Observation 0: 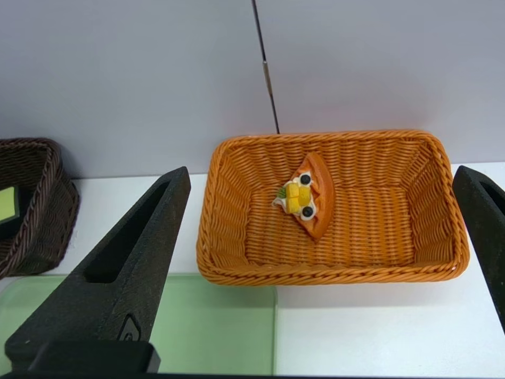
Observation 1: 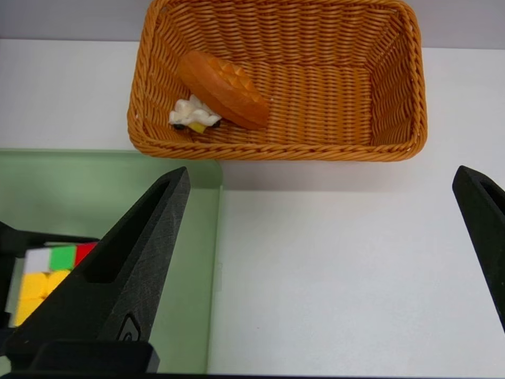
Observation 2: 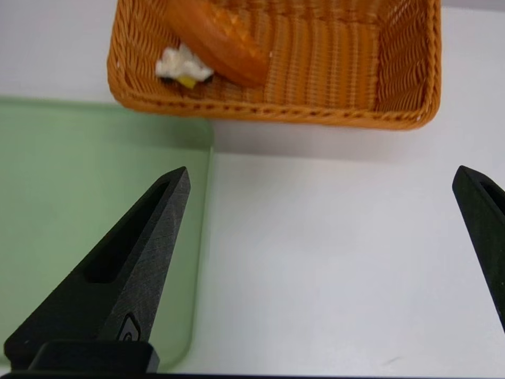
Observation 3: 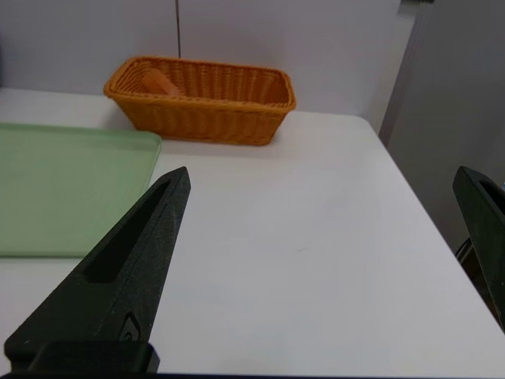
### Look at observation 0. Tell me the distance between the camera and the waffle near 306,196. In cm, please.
41.7

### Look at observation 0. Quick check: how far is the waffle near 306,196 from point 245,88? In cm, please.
14.5

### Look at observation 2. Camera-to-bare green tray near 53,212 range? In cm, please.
38.3

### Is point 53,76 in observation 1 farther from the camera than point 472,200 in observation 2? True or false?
True

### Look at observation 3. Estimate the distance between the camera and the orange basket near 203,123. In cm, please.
55.6

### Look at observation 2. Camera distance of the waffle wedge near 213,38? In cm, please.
33.3

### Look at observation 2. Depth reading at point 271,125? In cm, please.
38.9

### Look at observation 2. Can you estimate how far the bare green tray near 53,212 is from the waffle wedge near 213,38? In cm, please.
24.3

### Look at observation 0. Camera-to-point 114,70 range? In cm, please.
39.7

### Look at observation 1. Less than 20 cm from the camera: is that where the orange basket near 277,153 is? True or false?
False

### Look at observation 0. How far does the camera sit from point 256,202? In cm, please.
50.9

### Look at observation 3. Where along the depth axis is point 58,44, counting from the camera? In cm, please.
65.9

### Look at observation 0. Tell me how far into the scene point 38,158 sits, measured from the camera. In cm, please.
52.3

